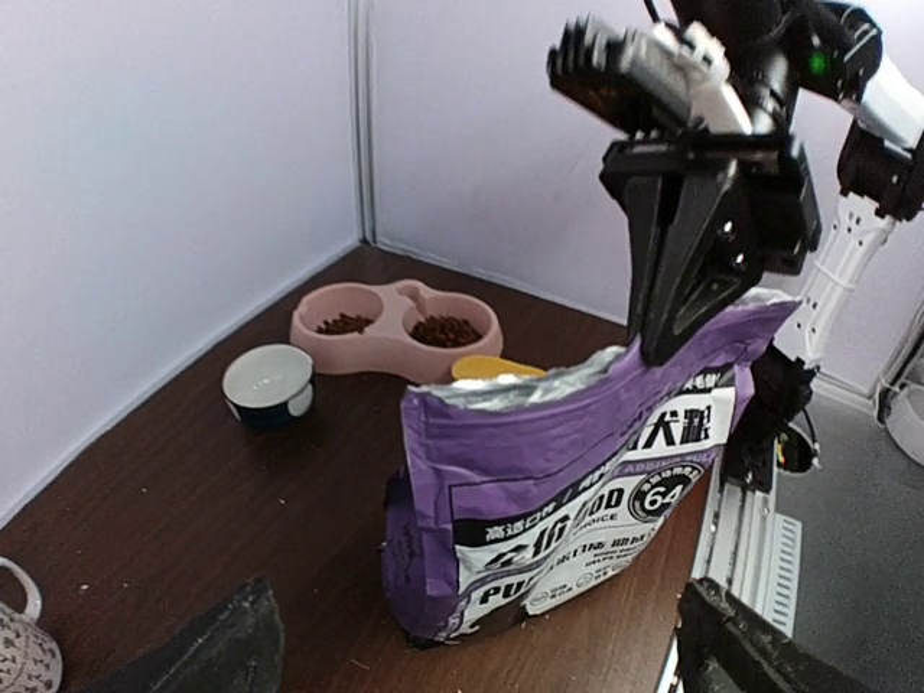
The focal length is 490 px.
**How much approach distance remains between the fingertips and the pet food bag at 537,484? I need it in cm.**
9.2

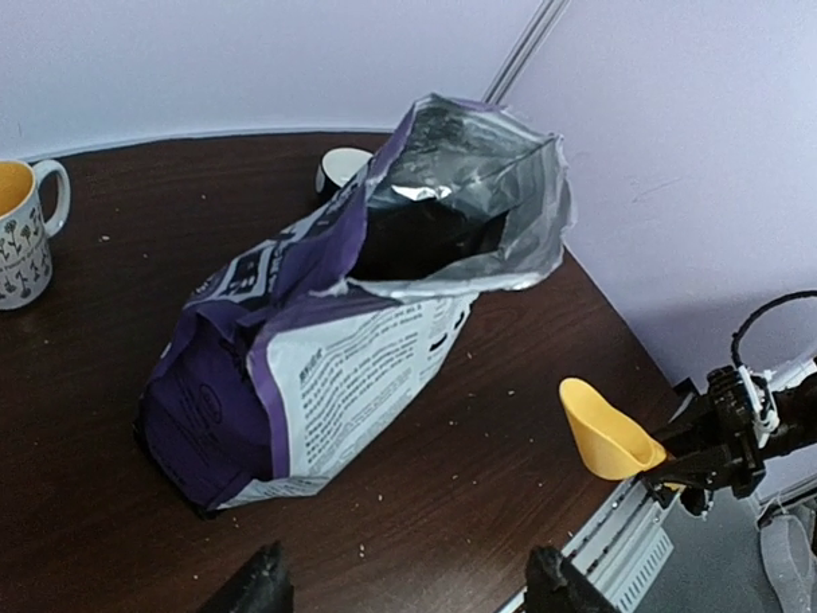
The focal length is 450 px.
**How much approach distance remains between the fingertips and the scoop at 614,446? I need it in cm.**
16.5

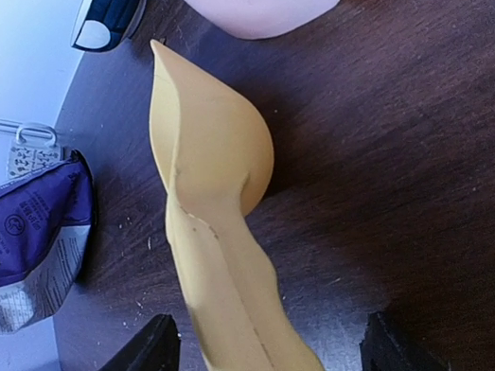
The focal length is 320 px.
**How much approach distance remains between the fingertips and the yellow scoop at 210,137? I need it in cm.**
3.1

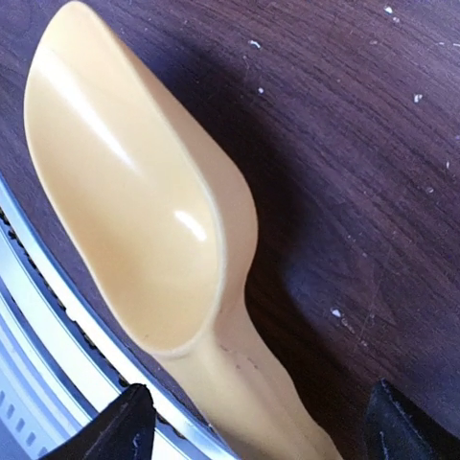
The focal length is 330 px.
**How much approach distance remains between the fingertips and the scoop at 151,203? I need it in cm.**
3.1

